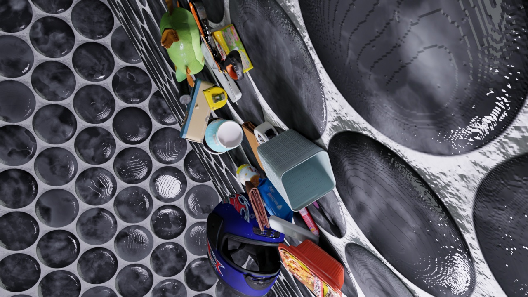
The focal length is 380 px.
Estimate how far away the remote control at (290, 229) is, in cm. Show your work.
Edge pixels: (268, 220), (318, 242)
Physical size parallel to the image plane ≈ 13.8 cm
Size in the image = √((318 - 268)² + (242 - 220)²) = 55 px
Depth = focal length · physical size / size in the image = 380 · 13.8 / 55 = 95.3 cm
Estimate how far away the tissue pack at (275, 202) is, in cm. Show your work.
Edge pixels: (259, 178), (291, 222)
Physical size parallel to the image plane ≈ 14.9 cm
Size in the image = √((291 - 259)² + (222 - 178)²) = 54 px
Depth = focal length · physical size / size in the image = 380 · 14.9 / 54 = 104.9 cm
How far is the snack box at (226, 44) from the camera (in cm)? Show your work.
Edge pixels: (222, 26), (244, 72)
Physical size parallel to the image plane ≈ 9.8 cm
Size in the image = √((244 - 222)² + (72 - 26)²) = 51 px
Depth = focal length · physical size / size in the image = 380 · 9.8 / 51 = 73.0 cm
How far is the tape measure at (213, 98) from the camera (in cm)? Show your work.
Edge pixels: (212, 86), (221, 107)
Physical size parallel to the image plane ≈ 5.9 cm
Size in the image = √((221 - 212)² + (107 - 86)²) = 23 px
Depth = focal length · physical size / size in the image = 380 · 5.9 / 23 = 97.5 cm
